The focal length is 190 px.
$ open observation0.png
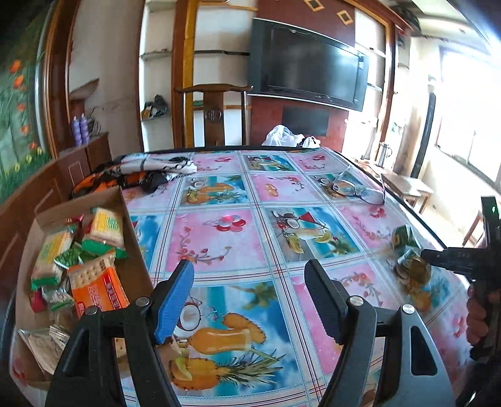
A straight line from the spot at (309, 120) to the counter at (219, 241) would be 174 centimetres long.
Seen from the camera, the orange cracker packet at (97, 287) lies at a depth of 13 centimetres.
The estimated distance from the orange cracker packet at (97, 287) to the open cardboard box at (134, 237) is 9 centimetres.
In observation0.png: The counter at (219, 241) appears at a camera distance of 26 centimetres.
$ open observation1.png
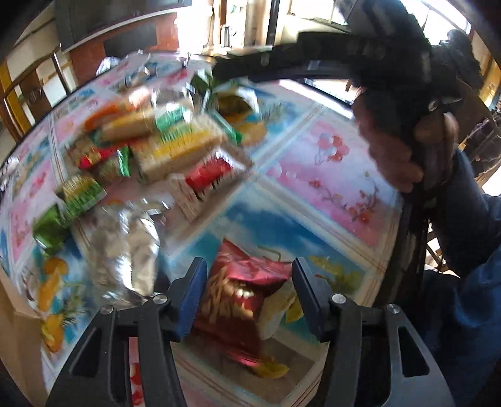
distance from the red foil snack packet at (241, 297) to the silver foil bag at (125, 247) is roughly 8 centimetres
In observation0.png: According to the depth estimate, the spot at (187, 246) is 25 centimetres from the camera.
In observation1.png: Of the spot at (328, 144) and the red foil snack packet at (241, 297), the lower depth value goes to the red foil snack packet at (241, 297).
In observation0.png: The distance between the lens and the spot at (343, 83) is 134 centimetres.
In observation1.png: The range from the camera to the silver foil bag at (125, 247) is 11 centimetres.
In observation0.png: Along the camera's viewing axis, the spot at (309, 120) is 162 centimetres out.
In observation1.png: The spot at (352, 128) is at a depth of 22 centimetres.
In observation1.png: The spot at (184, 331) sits 6 centimetres from the camera.
